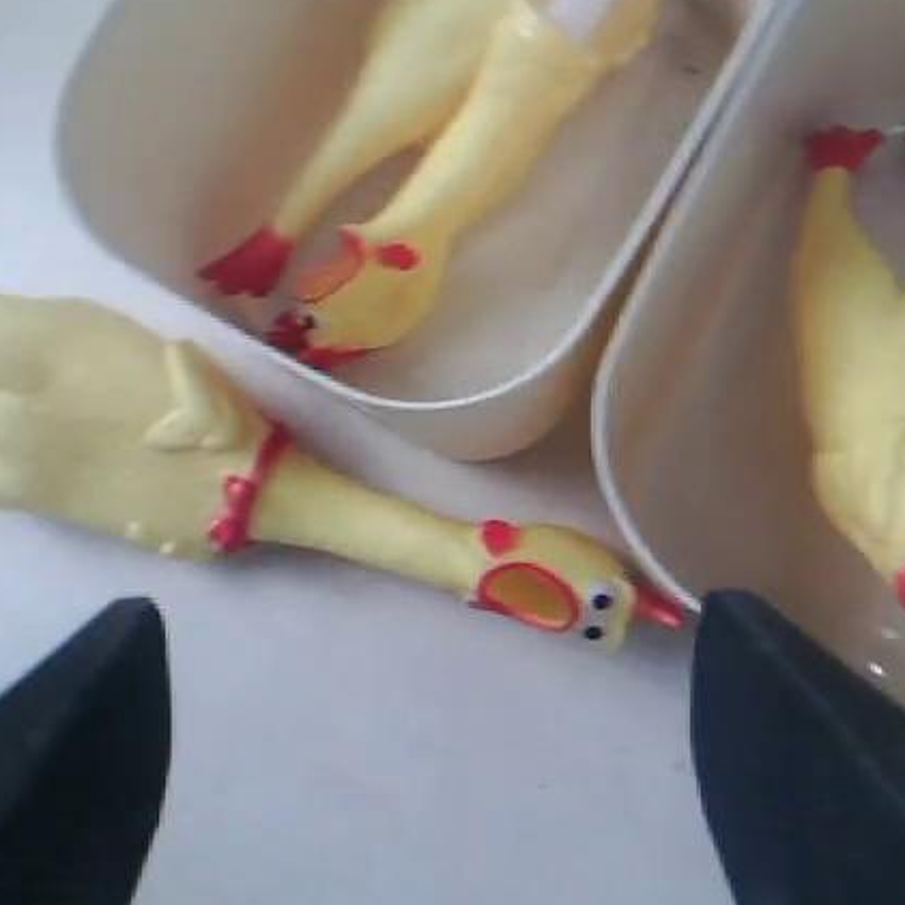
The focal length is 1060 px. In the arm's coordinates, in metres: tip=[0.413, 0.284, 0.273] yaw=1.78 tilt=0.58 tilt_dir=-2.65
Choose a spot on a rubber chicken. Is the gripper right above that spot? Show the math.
Rubber chicken: at (93, 422)
Spot straight below the gripper: (544, 627)
Offset right in the picture: about -0.159 m
Offset up in the picture: about 0.069 m
Picture right, in the arm's axes = (cos(yaw), sin(yaw)) = (cos(1.78), sin(1.78)) = (-0.208, 0.978)
Picture up, in the arm's axes = (-sin(yaw), cos(yaw)) = (-0.978, -0.208)
Move = offset right * picture right + offset up * picture up = -0.159 * (-0.208, 0.978) + 0.069 * (-0.978, -0.208) = (-0.034, -0.170) m
Target = tip + move = (0.413, 0.284) + (-0.034, -0.170) = (0.379, 0.114) m
Distance to move = sqrt((-0.034)^2 + (-0.170)^2) = 0.173 m
Lined up (within 0.02 m)? 0.173 >= 0.02, so no
